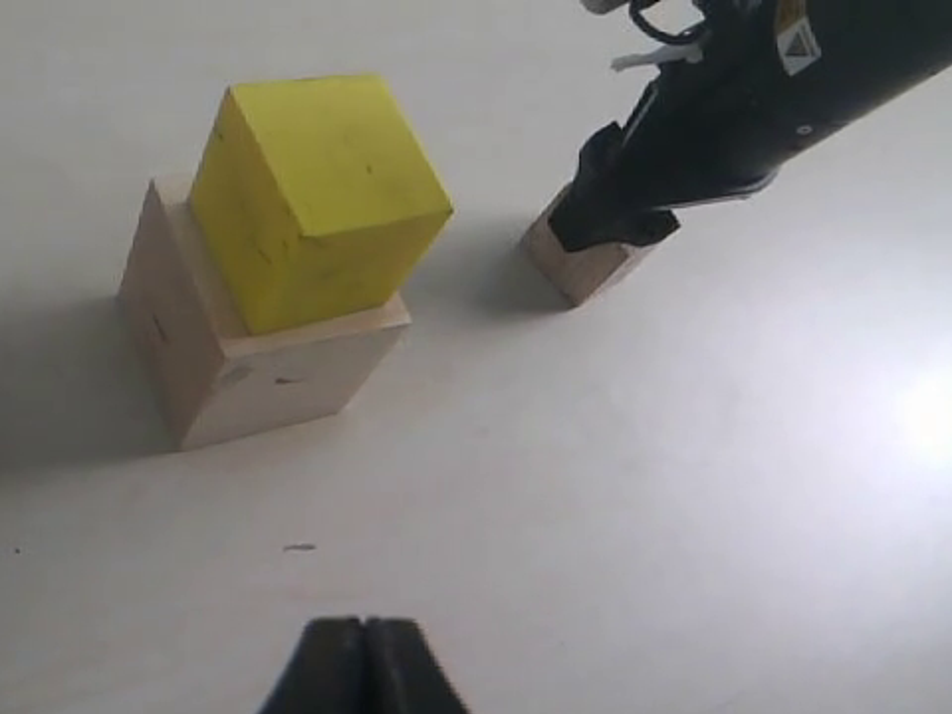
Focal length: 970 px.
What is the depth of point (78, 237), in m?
0.43
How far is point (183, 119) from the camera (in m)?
0.48
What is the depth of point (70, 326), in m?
0.41
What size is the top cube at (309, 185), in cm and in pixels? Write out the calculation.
Real size ≈ 8.5 cm
Endpoints: (261, 84), (368, 305)
Size in the image = √((368 − 261)² + (305 − 84)²) = 246 px
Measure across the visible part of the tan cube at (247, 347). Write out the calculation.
Real size ≈ 10.7 cm
Endpoints: (123, 276), (345, 403)
Size in the image = √((345 − 123)² + (403 − 276)²) = 256 px
